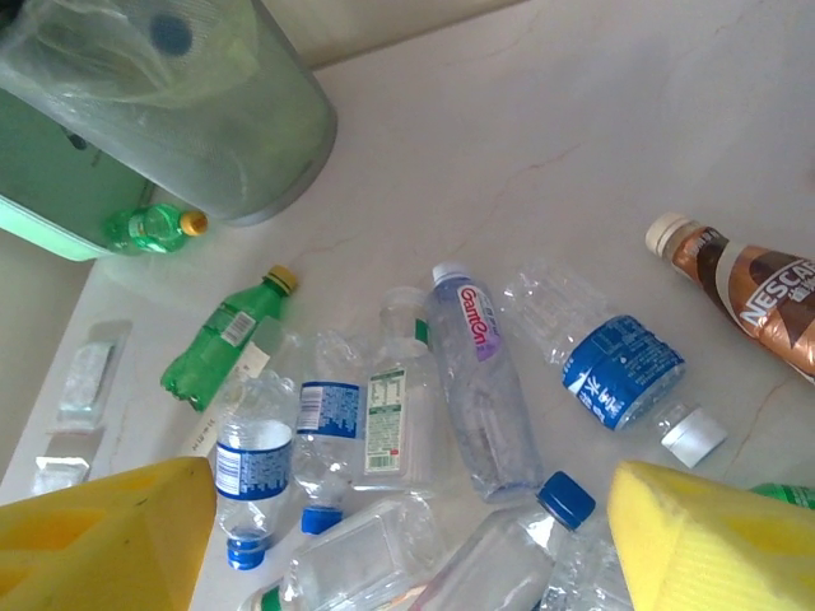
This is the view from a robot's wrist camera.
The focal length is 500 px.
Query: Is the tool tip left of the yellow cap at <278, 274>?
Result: no
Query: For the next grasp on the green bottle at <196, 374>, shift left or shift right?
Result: left
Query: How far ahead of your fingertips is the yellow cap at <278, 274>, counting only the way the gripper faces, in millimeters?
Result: 401 millimeters
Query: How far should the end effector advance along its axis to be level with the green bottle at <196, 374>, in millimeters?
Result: 310 millimeters
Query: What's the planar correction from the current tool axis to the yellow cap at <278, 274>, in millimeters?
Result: 135 millimeters to the left and 129 millimeters down
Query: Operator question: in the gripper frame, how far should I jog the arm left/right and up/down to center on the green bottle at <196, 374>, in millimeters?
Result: 196 millimeters to the left and 191 millimeters down
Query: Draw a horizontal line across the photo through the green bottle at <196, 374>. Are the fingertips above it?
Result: no
